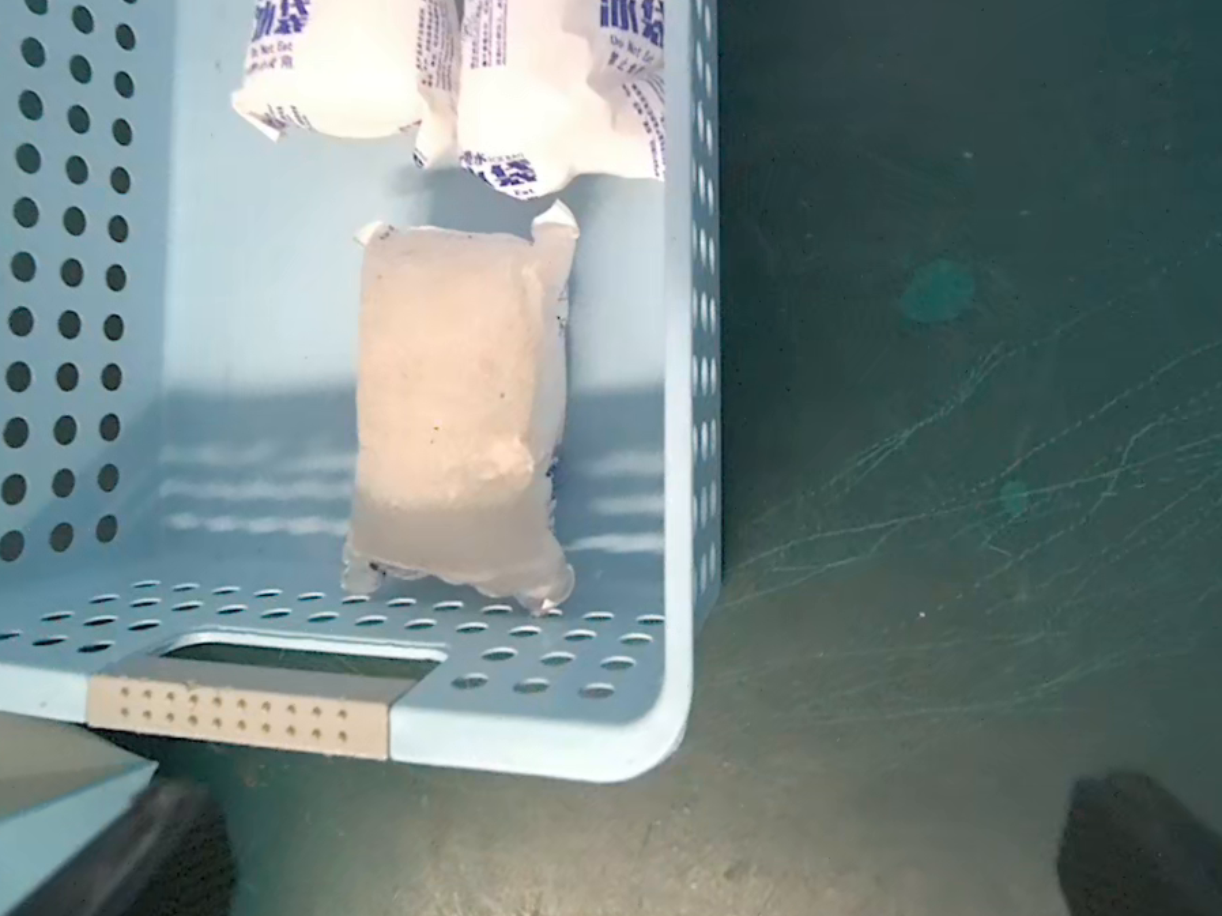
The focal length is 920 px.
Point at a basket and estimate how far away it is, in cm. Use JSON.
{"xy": [124, 410], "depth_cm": 30.0}
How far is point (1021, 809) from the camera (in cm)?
23.3
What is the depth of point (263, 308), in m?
0.31
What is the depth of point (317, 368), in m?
0.30
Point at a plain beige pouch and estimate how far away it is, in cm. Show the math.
Location: (459, 342)
Edge pixels: (357, 405), (564, 407)
Apparent span = sqrt((564 - 357)**2 + (407 - 405)**2) = 207 px
Real span ~ 5.7 cm
Depth = focal length * real span / apparent span = 920 * 5.7 / 207 = 25.3 cm
